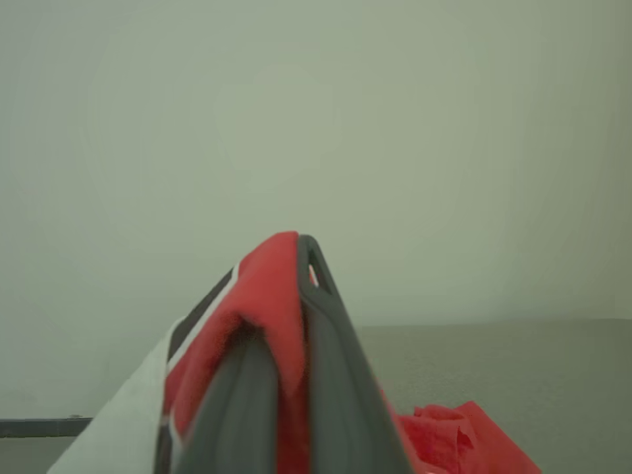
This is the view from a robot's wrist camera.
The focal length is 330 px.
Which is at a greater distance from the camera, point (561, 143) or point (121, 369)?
Point (561, 143).
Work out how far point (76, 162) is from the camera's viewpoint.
476 millimeters.
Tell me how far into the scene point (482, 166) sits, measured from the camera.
685 millimeters.
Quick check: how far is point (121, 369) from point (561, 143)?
1009 millimeters.
